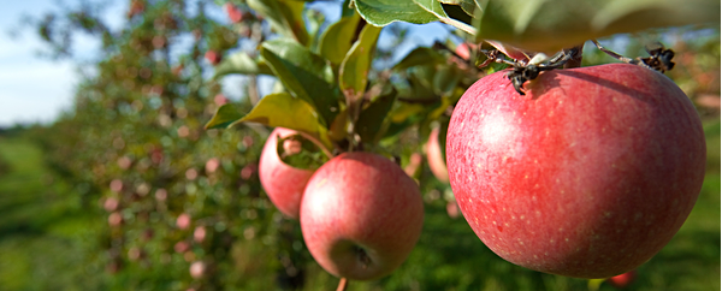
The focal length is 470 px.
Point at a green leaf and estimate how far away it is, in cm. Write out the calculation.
Pixel: (288, 116)
Edges: (254, 107), (325, 128)
Apparent span = √((325 − 254)² + (128 − 107)²) = 74 px
Real span ≈ 4.1 cm
Depth = focal length × real span / apparent span = 470 × 4.1 / 74 = 26.0 cm
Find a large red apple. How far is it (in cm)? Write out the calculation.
Pixel: (576, 167)
Edges: (449, 172), (704, 162)
Apparent span = √((704 − 449)² + (172 − 162)²) = 255 px
Real span ≈ 8.2 cm
Depth = focal length × real span / apparent span = 470 × 8.2 / 255 = 15.1 cm
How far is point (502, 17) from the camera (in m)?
0.109
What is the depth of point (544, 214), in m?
0.156
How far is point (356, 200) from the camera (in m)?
0.235
